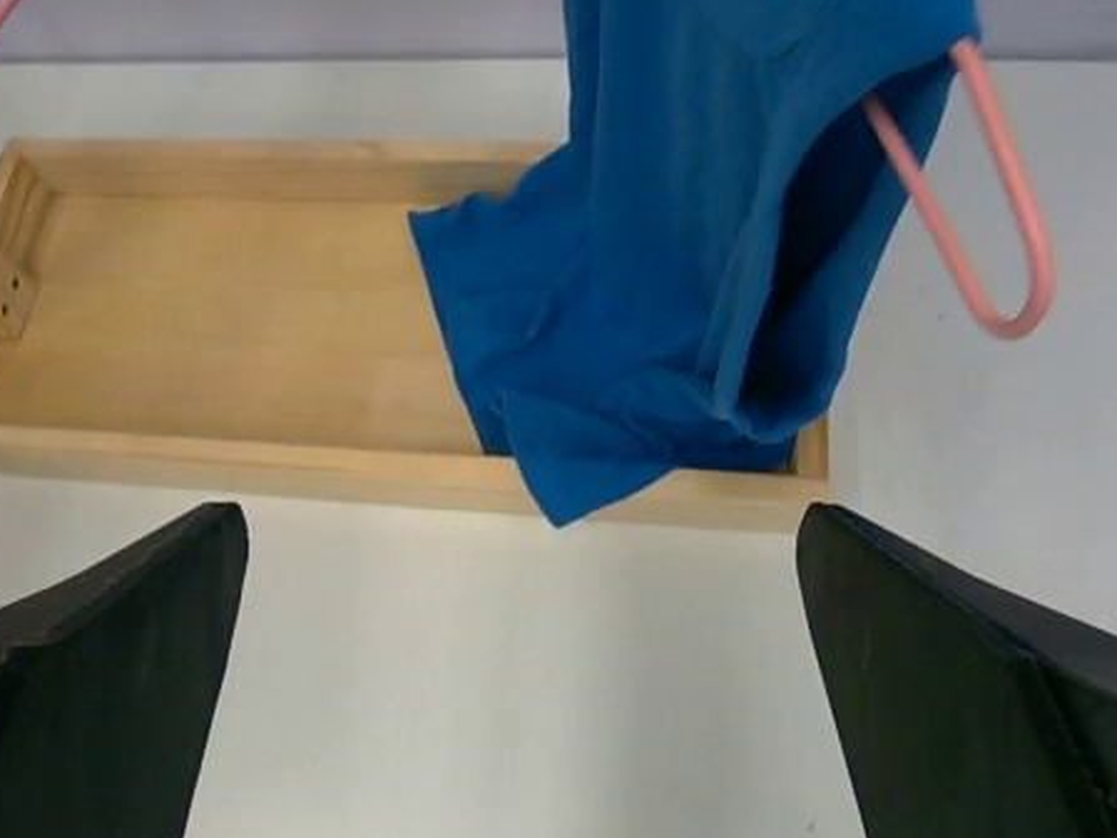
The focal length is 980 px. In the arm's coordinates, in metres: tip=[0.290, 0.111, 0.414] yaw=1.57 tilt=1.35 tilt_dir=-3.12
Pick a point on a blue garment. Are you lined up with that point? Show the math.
Blue garment: at (650, 309)
Spot straight below the gripper: (633, 794)
Gap right in the image: about 0.027 m
Gap up in the image: about 0.259 m
Image right, in the arm's axes = (cos(yaw), sin(yaw)) = (cos(1.57), sin(1.57)) = (0.001, 1.000)
Image up, in the arm's axes = (-sin(yaw), cos(yaw)) = (-1.000, 0.001)
Move = gap right * image right + gap up * image up = 0.027 * (0.001, 1.000) + 0.259 * (-1.000, 0.001) = (-0.259, 0.027) m
New position = tip + move = (0.290, 0.111) + (-0.259, 0.027) = (0.031, 0.138) m
Distance to move = sqrt((-0.259)^2 + 0.027^2) = 0.260 m
Lined up (within 0.02 m)? 0.260 >= 0.02, so no
